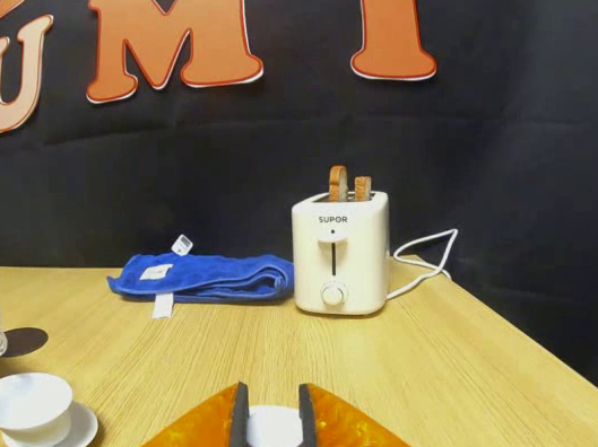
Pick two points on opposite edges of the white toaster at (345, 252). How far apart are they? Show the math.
True size ≈ 12.4 cm
Edges: (292, 254), (387, 252)
Apparent size = sqrt((387 - 292)^2 + (254 - 252)^2) = 95 px
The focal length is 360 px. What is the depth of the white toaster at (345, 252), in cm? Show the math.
Distance from the camera = focal length * true size / apparent size = 360 * 12.4 / 95 = 47.0 cm
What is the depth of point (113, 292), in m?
0.607
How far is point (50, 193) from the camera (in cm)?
71.8
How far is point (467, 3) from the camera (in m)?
0.472
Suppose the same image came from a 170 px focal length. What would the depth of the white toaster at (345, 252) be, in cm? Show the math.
Distance from the camera = focal length * true size / apparent size = 170 * 12.4 / 95 = 22.2 cm
